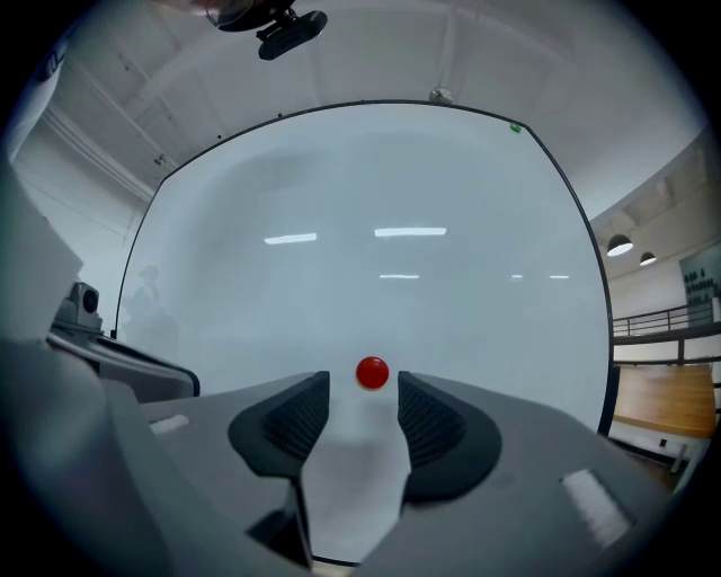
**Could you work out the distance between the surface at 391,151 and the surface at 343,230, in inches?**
5.9

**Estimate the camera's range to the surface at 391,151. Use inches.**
8.1

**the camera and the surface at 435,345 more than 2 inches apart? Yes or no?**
yes

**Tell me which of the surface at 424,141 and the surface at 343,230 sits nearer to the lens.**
surface at 343,230

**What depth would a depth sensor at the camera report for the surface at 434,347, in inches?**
5.6

